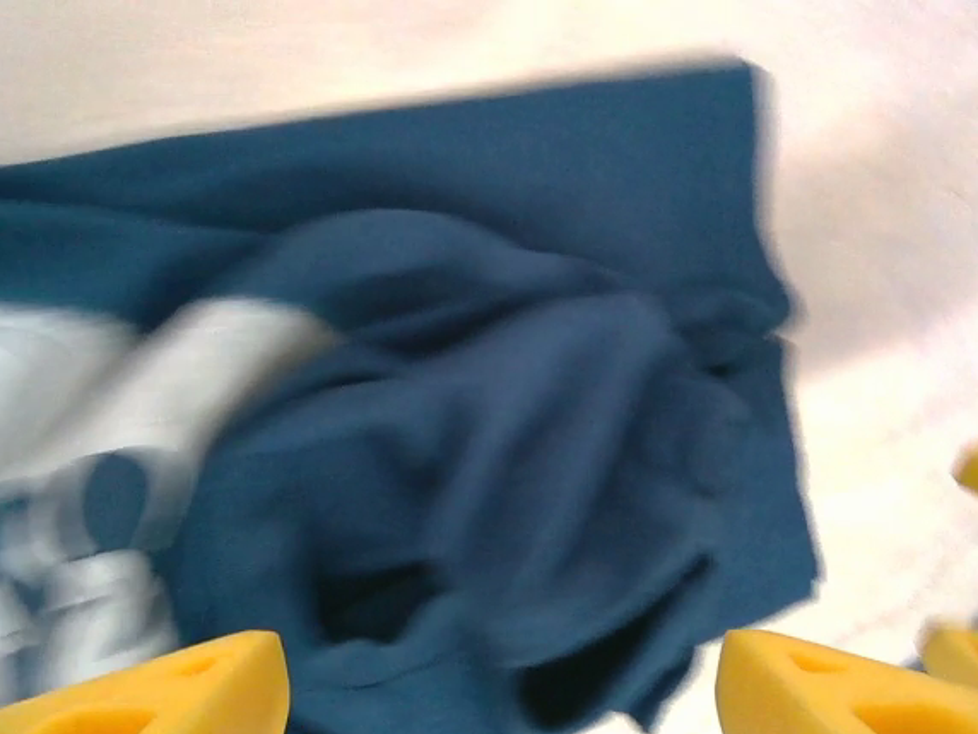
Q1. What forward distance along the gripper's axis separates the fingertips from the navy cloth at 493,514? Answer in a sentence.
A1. Counting only the direction the gripper points, the navy cloth at 493,514 is ahead of the jaw tips by 9.1 centimeters.

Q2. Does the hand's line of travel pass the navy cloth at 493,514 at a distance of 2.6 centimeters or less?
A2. No.

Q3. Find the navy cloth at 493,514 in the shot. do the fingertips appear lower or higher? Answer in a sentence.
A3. The fingertips are lower in the shot.

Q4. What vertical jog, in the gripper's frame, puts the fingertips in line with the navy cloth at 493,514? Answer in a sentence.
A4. The TCP, moving up or down in the gripper's frame to center on the navy cloth at 493,514, needs to go 3.7 centimeters down.

